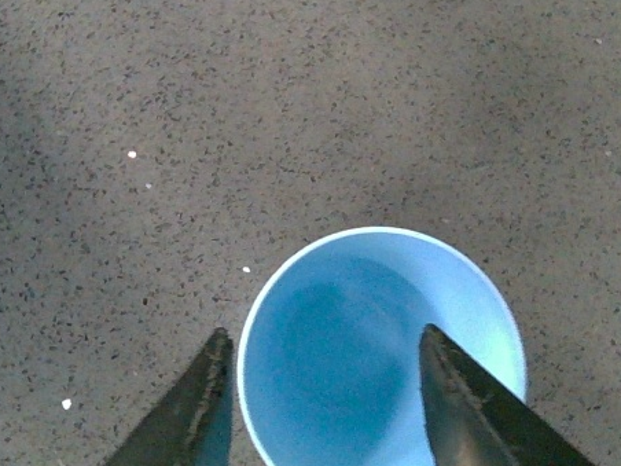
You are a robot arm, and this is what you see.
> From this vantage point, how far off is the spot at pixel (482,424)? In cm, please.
8.0 cm
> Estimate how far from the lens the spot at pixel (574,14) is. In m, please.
0.284 m
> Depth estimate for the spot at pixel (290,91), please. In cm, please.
25.1 cm
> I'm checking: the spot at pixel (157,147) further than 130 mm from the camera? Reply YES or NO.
YES
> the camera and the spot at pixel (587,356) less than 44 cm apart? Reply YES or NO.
YES
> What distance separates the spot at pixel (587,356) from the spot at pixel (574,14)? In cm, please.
17.2 cm
